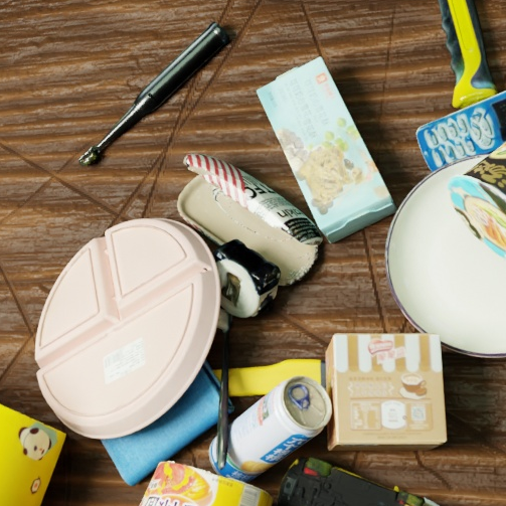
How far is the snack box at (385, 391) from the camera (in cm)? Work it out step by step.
Edge pixels: (327, 388), (444, 388)
True size across the view ≈ 10.3 cm
Size in the image = 444 − 327 = 117 px
Focal length ≈ 920 px
Depth = focal length × true size ÷ size in the image = 920 × 10.3 ÷ 117 = 81.0 cm
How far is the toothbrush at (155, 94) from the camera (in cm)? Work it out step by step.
Edge pixels: (82, 165), (225, 28)
True size across the view ≈ 21.5 cm
Size in the image = √((225 − 82)² + (165 − 28)²) = 198 px
Depth = focal length × true size ÷ size in the image = 920 × 21.5 ÷ 198 = 99.9 cm
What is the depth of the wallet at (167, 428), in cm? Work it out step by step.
Edge pixels: (113, 464), (219, 385)
True size across the view ≈ 12.8 cm
Size in the image = √((219 − 113)² + (464 − 385)²) = 132 px
Depth = focal length × true size ÷ size in the image = 920 × 12.8 ÷ 132 = 89.2 cm
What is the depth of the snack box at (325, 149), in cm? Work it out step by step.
Edge pixels: (285, 72), (362, 228)
True size across the view ≈ 17.2 cm
Size in the image = √((362 − 285)² + (228 − 72)²) = 174 px
Depth = focal length × true size ÷ size in the image = 920 × 17.2 ÷ 174 = 90.9 cm
